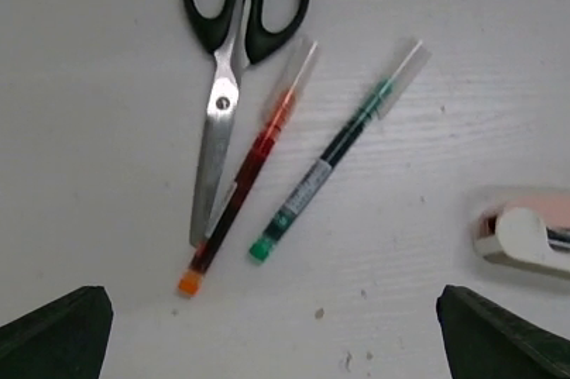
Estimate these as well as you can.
Coming at the green pen at (x=391, y=88) from the same side as the pink-and-white mini stapler: is that the left or right in the camera image?
Right

Viewed upside down, would the pink-and-white mini stapler look lower in the photo than the red pen at (x=281, y=106)?
No

For a vector drawn from the pink-and-white mini stapler to the green pen at (x=391, y=88) in image coordinates, does its horizontal component point right or left?
Left

